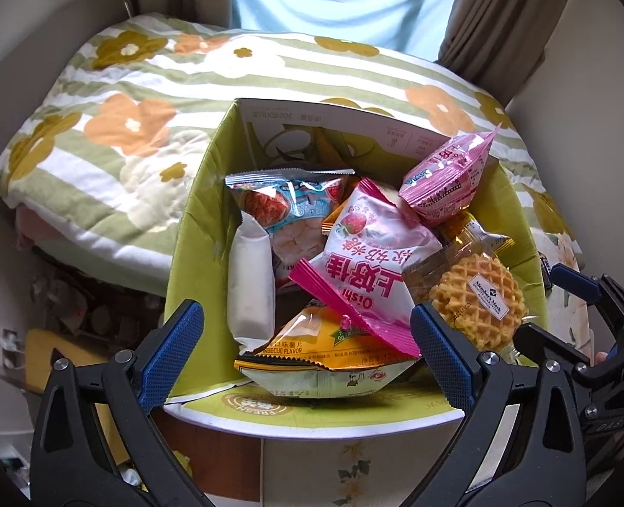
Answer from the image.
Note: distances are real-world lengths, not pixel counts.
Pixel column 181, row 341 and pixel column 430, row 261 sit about 19.2 cm from each other.
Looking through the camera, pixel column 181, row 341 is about 8.9 cm away.
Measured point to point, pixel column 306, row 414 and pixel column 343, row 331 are 6.5 cm apart.
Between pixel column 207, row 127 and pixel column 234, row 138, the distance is 45.4 cm.
